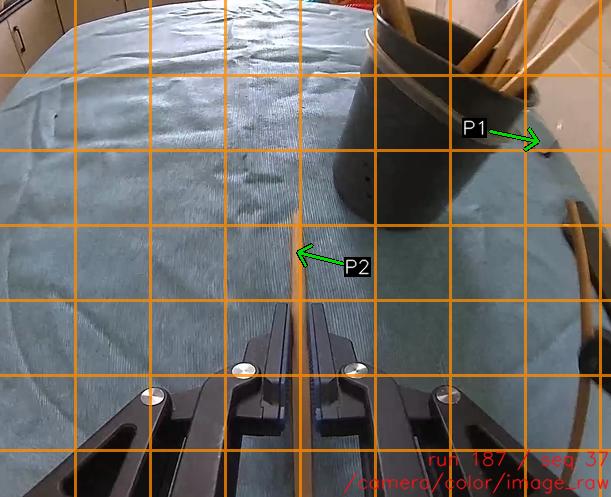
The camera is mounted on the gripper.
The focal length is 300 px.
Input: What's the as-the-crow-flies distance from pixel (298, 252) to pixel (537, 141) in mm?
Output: approx. 314 mm
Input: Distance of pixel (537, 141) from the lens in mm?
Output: approx. 246 mm
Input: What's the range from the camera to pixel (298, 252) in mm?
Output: approx. 142 mm
